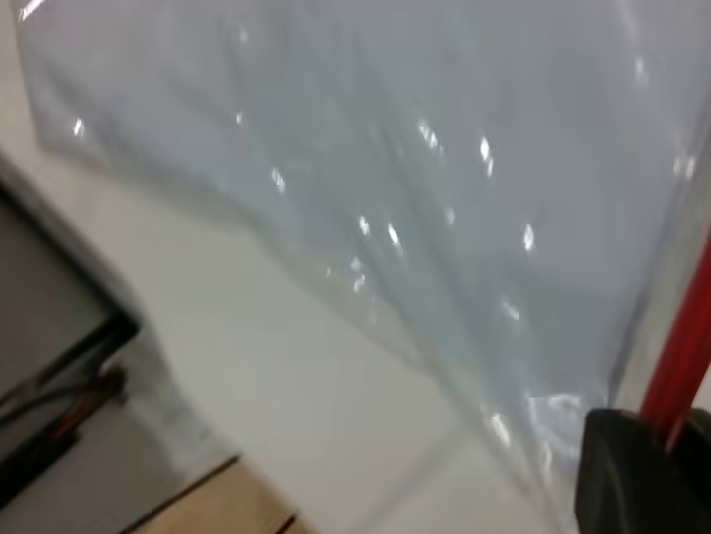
[request] Depth estimate for the bag at column 400, row 154, please. (in millimeters) Digits only.
[reply] 208
[request] Between the bag at column 400, row 154 and the spot at column 4, row 81, what's the distance? (in millimeters) Digits only.
[reply] 141
[request] So how far away from us is the spot at column 112, row 103 in this picture? (in millimeters) Digits only.
[reply] 237
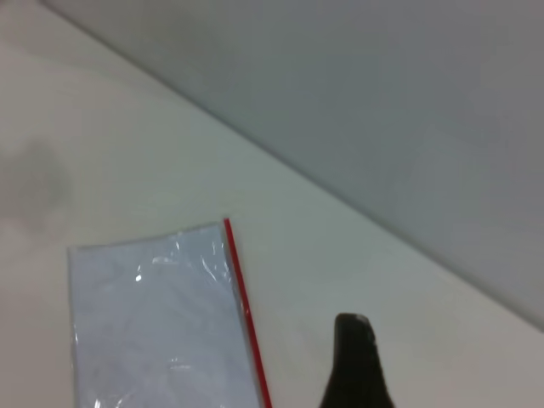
[request] Depth estimate for the red zipper at column 246, row 314, please. (in millimeters) Digits only.
[reply] 723
[request] Between the red zipper at column 246, row 314 and the spot at column 32, row 151, what's the distance? (in millimeters) Digits only.
[reply] 428
[request] So how far away from us is the spot at column 39, row 103 in this picture? (in millimeters) Digits only.
[reply] 879
